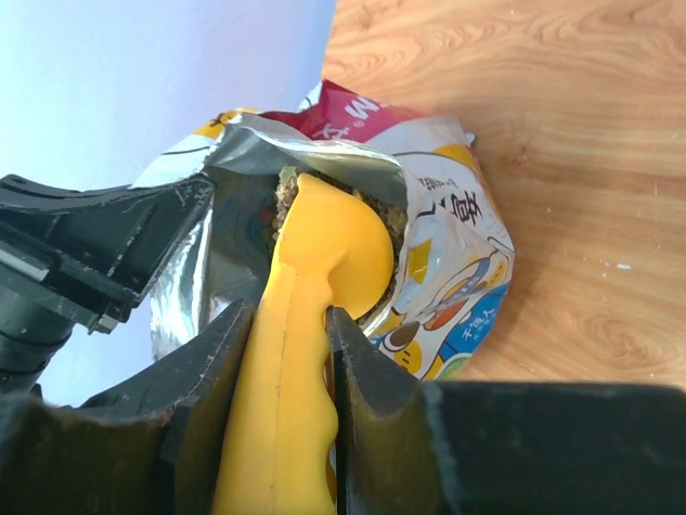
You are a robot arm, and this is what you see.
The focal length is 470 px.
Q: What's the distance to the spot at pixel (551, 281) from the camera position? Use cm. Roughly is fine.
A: 36 cm
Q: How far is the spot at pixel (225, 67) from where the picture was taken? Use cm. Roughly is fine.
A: 70 cm
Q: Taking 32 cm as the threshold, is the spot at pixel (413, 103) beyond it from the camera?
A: yes
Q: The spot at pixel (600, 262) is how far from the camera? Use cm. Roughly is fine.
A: 33 cm
